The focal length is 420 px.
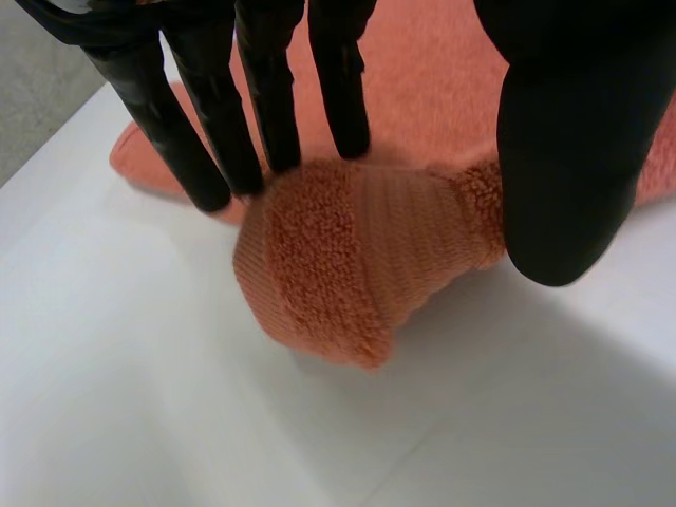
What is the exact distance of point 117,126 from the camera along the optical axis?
0.401m

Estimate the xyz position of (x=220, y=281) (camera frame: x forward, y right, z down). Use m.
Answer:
(0.224, -0.064, 0.013)

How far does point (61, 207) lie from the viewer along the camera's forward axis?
0.372 m

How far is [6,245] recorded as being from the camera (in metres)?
0.390

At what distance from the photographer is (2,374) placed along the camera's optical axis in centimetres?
27.8

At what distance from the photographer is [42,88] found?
1.533 feet

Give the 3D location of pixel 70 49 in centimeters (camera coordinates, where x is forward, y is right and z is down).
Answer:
(46.1, -30.2, -23.4)

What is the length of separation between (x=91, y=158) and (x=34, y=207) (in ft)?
0.256

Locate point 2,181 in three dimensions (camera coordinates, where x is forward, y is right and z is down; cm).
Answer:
(49.0, -40.1, -9.1)

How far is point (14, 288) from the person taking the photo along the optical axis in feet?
1.105

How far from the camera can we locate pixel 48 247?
344 millimetres

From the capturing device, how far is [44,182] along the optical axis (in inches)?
16.62

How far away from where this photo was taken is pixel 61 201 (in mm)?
380
